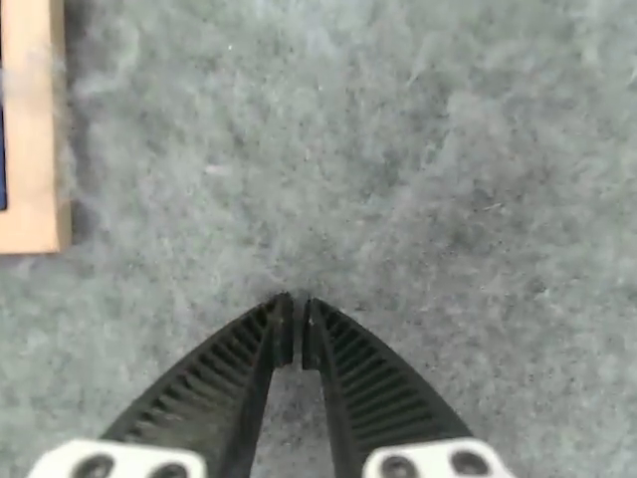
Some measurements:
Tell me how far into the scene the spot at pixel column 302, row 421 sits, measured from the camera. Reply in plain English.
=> The camera is 120 mm from the spot at pixel column 302, row 421.
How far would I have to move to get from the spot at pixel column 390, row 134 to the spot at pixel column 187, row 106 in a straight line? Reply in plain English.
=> About 54 mm apart.
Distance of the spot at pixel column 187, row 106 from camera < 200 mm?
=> Yes
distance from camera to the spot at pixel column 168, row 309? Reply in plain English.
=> 115 mm.
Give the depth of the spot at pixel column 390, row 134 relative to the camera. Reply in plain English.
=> About 123 mm.
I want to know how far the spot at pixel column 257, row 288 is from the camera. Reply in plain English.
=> 118 mm from the camera.
